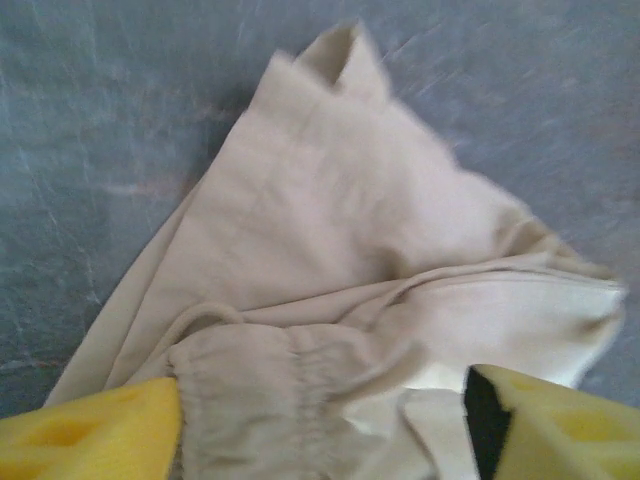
Pick the farther one: the waistband at pixel [300, 380] or the point at [293, 307].
[1] the point at [293, 307]
[2] the waistband at pixel [300, 380]
1
Report the depth value at the point at [227, 416].
[1] 15 mm
[2] 57 mm
[3] 111 mm
[4] 29 mm
3
Please report the distance between the lens and the point at [169, 143].
[1] 54 mm
[2] 34 mm
[3] 87 mm
[4] 139 mm
4
Estimate the camera's range to the point at [179, 90].
[1] 236 mm
[2] 140 mm
[3] 84 mm
2
Depth estimate for the point at [102, 233], please.
[1] 129 mm
[2] 186 mm
1
Kindly provide the distance between the point at [179, 90] and the waistband at pixel [300, 380].
[1] 225 mm
[2] 52 mm
[3] 108 mm
3
